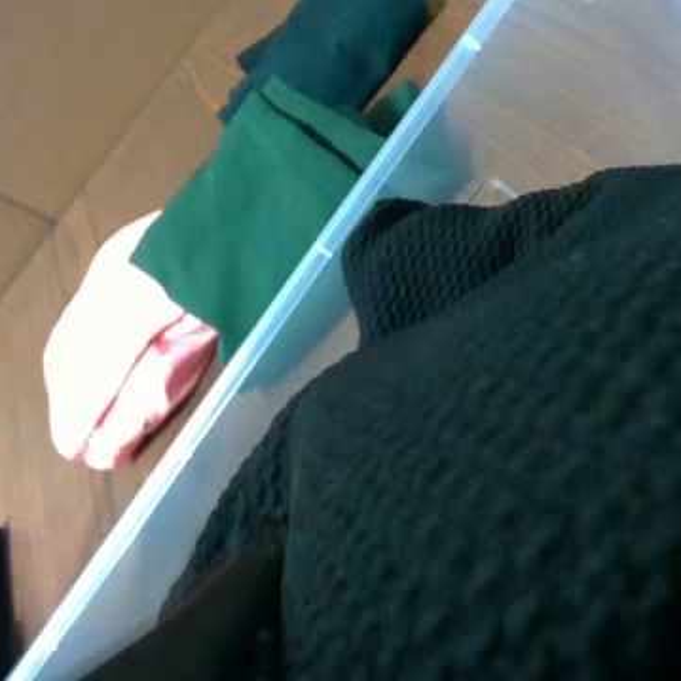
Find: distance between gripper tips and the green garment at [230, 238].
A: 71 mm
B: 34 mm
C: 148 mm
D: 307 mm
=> D
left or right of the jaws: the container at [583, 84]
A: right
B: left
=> A
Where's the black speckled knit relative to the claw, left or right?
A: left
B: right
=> B
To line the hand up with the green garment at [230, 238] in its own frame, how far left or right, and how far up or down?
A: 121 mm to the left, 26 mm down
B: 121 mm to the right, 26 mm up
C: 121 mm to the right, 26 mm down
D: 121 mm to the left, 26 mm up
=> A
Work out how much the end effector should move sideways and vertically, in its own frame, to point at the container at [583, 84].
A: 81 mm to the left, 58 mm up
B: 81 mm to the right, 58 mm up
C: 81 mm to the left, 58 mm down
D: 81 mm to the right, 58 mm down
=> B
